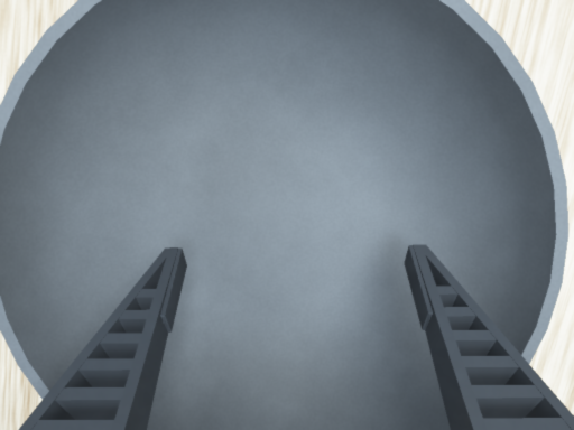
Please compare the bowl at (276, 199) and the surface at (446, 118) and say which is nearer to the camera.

The surface at (446, 118).

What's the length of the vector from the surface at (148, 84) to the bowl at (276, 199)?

About 52 millimeters.

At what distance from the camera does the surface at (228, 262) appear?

About 137 millimeters.

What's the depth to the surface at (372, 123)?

About 125 millimeters.

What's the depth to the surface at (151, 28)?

About 102 millimeters.

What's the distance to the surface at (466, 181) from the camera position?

About 117 millimeters.

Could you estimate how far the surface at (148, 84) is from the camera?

About 114 millimeters.

